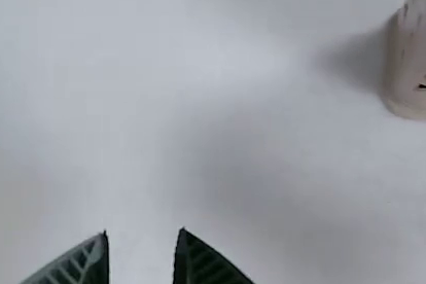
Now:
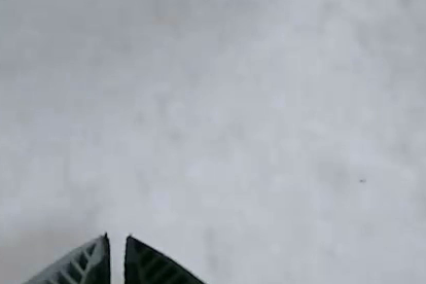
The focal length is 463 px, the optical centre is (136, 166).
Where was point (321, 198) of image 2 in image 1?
out of view
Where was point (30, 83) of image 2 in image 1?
[330, 242]
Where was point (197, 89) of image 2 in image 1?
out of view
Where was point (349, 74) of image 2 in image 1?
out of view
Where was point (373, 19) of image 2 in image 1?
out of view
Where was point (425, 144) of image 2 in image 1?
out of view
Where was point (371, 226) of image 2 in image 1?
out of view
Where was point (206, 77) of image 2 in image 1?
out of view
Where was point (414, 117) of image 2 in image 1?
out of view
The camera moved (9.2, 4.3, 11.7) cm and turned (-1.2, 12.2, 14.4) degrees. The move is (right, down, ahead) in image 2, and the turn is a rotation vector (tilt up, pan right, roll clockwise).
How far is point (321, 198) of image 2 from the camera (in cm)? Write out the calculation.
Same point in image 1: out of view, so can't triangulate
Estimated depth ≈ 13.7 cm
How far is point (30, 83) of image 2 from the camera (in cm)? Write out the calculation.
Same point in image 1: (330, 242)
Lens distortion: small
With the camera's turn undone = (330, 242) rotated by (1.2, -12.2, -14.4) degrees = (233, 192)
Disparity in x = 233 - 30 = 203 px
Pixels from centre = 233 - 136 = 97 px
Depth = (focal length × move right - pixels from centre × move ahead) / disparity = (463 × 9.2 - 97 × 11.7) / 203 = (4259.6 - 1134.9) / 203 = 3124.7 / 203 = 15.4 cm
